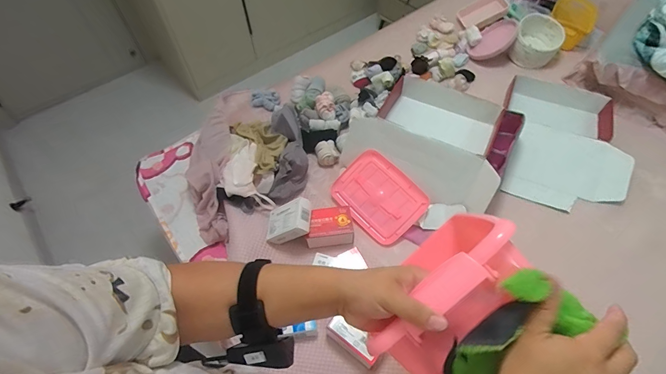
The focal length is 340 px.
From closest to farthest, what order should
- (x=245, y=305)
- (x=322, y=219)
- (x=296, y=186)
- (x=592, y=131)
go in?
(x=245, y=305) < (x=322, y=219) < (x=296, y=186) < (x=592, y=131)

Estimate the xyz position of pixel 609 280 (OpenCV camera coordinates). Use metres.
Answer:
(0.796, 0.269, 0.962)

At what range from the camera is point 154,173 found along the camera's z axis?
3.924 feet

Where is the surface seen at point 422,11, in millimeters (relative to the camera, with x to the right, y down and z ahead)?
(466, -913, 1778)

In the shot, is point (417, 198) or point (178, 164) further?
point (178, 164)

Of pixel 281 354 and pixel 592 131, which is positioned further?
pixel 592 131

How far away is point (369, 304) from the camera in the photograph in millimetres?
310

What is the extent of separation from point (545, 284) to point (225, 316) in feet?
0.984

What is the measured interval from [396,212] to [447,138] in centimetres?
32.8

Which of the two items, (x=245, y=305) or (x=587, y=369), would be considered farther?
(x=245, y=305)

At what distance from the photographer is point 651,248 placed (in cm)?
101.1

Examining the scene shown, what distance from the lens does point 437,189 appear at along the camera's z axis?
100.4 cm

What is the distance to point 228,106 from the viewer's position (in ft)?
4.530

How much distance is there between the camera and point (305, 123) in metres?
1.243

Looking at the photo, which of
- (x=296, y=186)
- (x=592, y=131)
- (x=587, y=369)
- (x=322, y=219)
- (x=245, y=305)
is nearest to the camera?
(x=587, y=369)

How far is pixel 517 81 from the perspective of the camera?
132.4 centimetres

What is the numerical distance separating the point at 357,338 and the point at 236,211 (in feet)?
1.647

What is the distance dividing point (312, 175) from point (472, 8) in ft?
4.181

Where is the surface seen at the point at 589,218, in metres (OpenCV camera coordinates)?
(0.786, 0.098, 1.031)

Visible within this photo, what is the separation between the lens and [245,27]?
6.936 feet

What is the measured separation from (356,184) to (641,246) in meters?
0.888

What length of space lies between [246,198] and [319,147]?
308 millimetres

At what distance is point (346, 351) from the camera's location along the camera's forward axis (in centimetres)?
83.5
